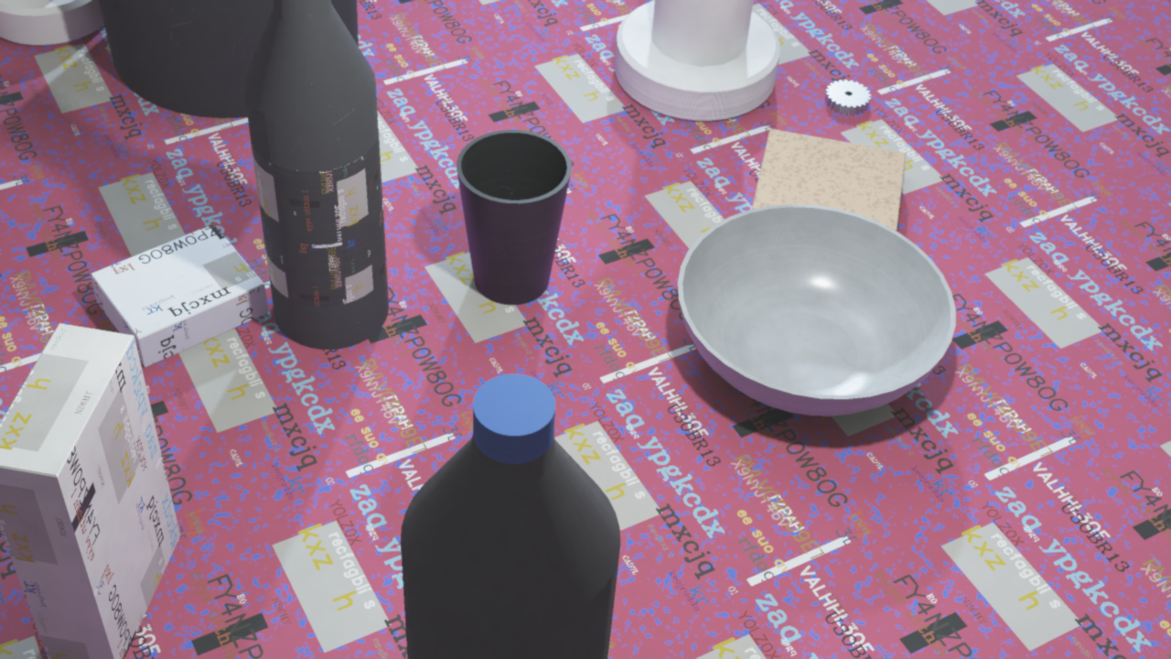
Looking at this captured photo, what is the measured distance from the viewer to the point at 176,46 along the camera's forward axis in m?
1.11

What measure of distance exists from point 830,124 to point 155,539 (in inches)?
24.24

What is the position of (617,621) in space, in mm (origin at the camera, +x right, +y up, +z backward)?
(18, -165, -857)

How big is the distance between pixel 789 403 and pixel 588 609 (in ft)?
1.17

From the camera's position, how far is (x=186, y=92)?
1.14 m

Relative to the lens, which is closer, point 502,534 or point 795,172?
point 502,534

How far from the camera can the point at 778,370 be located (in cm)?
99.5

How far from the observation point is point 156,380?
967mm

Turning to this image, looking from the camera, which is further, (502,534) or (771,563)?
(771,563)

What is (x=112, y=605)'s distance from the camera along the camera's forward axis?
2.606 feet

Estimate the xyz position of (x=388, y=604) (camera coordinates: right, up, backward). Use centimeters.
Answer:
(-11.1, -15.5, -85.8)

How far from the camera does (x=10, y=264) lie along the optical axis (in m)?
1.03

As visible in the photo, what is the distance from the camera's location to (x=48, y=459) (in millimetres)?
706

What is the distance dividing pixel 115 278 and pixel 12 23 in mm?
320

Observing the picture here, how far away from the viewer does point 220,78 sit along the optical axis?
1.13m

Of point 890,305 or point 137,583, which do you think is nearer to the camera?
point 137,583

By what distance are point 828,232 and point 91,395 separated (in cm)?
51.6
